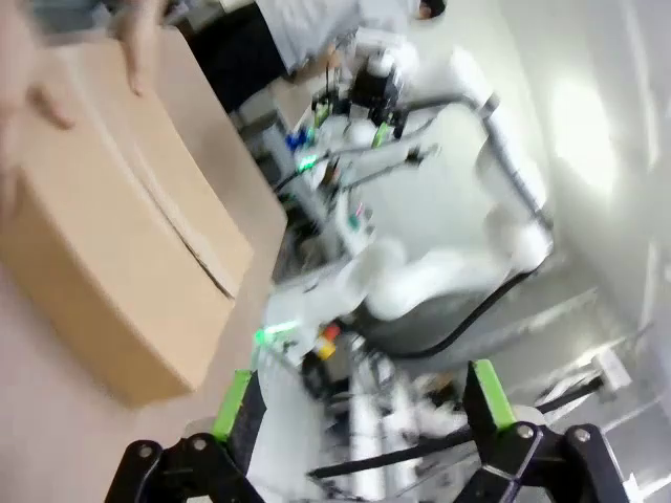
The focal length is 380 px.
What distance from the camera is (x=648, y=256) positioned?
197.1 cm

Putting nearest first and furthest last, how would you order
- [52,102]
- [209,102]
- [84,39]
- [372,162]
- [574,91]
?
[52,102], [84,39], [209,102], [574,91], [372,162]

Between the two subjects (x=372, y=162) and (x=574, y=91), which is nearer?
(x=574, y=91)

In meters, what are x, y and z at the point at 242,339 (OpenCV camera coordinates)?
(-0.162, 0.111, 0.591)

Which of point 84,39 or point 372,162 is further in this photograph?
point 372,162

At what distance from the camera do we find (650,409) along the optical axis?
2044 mm

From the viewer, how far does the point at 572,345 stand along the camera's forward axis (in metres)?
2.671

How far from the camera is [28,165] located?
20.7 centimetres

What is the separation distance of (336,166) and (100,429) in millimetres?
2193

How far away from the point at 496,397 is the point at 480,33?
11.004 feet

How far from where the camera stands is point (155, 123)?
384 mm

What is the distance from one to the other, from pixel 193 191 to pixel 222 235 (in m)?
0.066

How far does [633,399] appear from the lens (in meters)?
2.163

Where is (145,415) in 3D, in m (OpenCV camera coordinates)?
(-0.211, 0.155, 0.346)

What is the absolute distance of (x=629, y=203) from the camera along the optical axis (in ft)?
6.564

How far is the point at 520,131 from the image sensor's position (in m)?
3.065

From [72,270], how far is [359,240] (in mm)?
1921

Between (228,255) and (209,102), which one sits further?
(209,102)

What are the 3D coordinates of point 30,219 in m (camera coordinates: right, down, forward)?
(-0.242, -0.039, 0.222)

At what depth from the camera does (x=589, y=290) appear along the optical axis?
2880mm

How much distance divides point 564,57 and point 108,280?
9.079 feet

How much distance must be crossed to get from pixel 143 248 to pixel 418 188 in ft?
10.805

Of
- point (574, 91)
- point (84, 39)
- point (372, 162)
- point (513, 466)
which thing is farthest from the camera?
point (372, 162)
